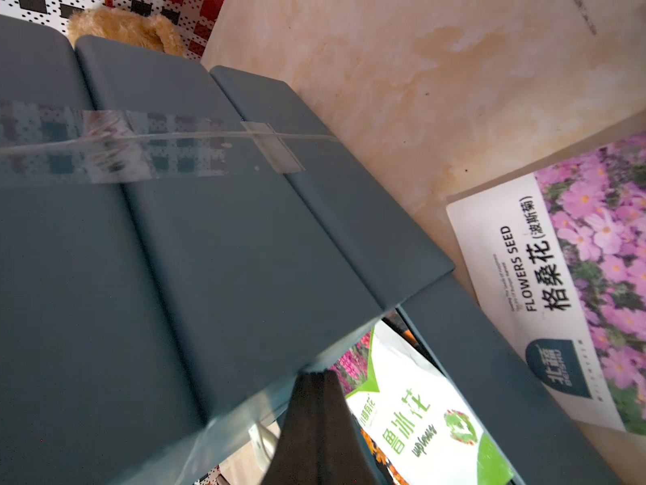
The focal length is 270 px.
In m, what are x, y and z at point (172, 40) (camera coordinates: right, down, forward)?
(-0.187, -0.233, 0.327)

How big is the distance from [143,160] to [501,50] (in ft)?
0.551

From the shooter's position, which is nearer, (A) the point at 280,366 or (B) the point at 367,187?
(A) the point at 280,366

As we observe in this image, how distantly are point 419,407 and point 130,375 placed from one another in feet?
0.600

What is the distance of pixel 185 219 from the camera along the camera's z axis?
92mm

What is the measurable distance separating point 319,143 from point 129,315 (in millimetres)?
138

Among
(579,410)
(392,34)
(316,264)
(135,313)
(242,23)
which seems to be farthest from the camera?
(242,23)

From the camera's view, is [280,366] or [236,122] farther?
[236,122]

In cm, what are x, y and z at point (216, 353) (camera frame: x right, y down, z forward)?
(-2.9, 2.8, 7.3)

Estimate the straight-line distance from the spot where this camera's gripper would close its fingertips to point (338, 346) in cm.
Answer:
1.9

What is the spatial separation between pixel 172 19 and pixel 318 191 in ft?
1.200

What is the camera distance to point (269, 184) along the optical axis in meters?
0.123

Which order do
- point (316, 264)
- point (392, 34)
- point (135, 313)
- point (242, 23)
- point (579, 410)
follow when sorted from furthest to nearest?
point (242, 23)
point (392, 34)
point (579, 410)
point (316, 264)
point (135, 313)

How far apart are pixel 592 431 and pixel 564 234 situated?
0.286ft

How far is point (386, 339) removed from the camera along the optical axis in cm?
19.8

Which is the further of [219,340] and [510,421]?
[510,421]

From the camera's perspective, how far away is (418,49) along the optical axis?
0.160 metres

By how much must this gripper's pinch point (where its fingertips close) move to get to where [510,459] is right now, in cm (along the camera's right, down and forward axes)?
(8.1, 3.4, 2.1)

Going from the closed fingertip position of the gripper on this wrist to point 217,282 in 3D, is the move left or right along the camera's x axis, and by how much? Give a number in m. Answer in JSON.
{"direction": "left", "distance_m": 0.030}

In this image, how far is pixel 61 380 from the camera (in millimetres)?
58

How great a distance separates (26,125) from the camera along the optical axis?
3.46 inches

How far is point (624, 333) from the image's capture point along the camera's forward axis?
0.388 feet

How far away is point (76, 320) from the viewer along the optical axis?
6.5 centimetres

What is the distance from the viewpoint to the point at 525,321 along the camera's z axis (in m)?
0.144

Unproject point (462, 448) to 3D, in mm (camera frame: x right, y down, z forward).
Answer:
(85, 118, 172)

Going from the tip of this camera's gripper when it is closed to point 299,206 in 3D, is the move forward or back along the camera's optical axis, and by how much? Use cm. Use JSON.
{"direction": "forward", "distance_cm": 3.0}

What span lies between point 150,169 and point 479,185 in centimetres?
15.7
